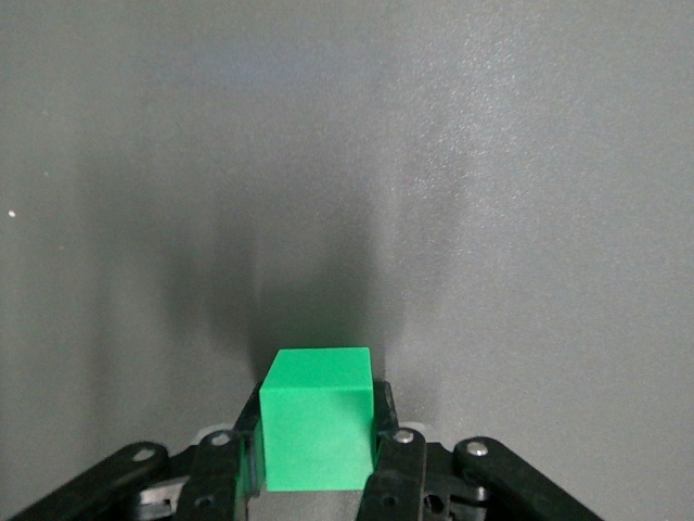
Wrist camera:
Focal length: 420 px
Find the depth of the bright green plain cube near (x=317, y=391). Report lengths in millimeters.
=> 125 millimeters
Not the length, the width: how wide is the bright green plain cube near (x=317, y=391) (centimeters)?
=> 3.3 centimeters
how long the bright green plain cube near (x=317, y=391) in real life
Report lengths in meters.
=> 0.046 meters
